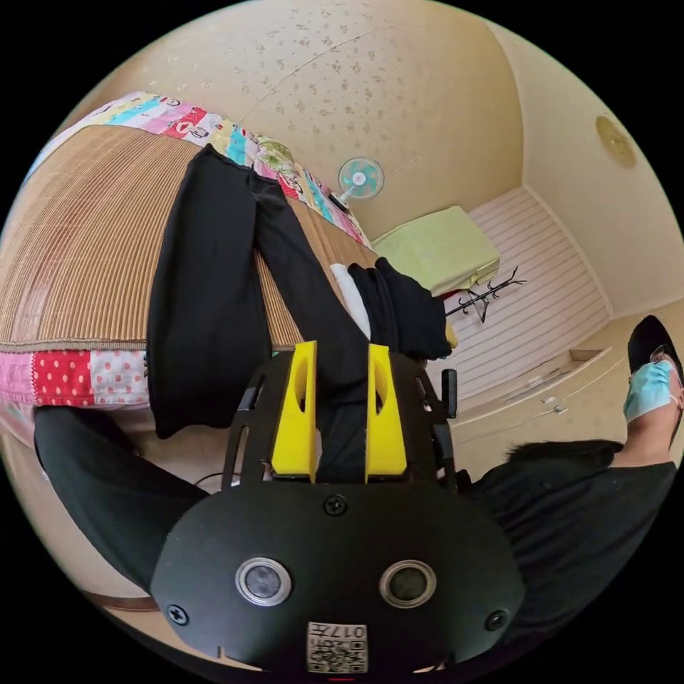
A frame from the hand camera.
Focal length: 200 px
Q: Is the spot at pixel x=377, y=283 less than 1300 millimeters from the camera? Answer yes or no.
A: Yes.
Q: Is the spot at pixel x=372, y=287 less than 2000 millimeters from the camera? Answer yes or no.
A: Yes.
